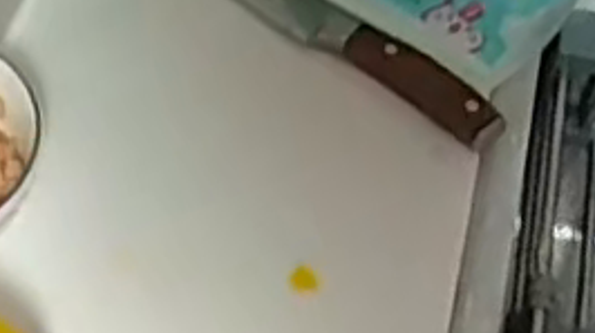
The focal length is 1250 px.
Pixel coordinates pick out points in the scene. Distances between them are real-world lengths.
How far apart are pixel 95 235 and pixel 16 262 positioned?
0.04m

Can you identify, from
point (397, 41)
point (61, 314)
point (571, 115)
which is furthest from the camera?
point (571, 115)

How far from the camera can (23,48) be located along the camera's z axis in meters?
0.65

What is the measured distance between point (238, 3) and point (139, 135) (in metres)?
0.10

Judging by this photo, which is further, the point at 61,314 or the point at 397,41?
the point at 397,41

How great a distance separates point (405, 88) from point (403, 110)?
1.2 centimetres

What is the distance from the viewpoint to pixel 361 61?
2.133 ft

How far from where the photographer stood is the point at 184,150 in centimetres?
63.1

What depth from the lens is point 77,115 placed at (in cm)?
63.4

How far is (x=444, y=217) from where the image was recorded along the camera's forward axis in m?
0.62

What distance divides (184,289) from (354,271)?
0.08 meters

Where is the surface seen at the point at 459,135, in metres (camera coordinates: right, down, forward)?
(0.082, -0.016, 0.630)

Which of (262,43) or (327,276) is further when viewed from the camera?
(262,43)

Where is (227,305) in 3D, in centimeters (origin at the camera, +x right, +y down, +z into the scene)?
(-3.4, 6.6, 59.6)

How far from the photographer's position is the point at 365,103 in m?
0.64

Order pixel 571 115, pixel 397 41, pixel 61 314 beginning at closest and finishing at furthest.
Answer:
pixel 61 314
pixel 397 41
pixel 571 115

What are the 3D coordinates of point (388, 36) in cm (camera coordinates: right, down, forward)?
(4.7, -6.8, 65.2)

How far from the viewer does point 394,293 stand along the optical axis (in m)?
0.59

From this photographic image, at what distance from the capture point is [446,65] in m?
0.65

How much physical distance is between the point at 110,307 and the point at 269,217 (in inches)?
3.49

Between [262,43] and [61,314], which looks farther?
[262,43]

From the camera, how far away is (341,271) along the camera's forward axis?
601 millimetres

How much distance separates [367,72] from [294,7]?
5.9 centimetres
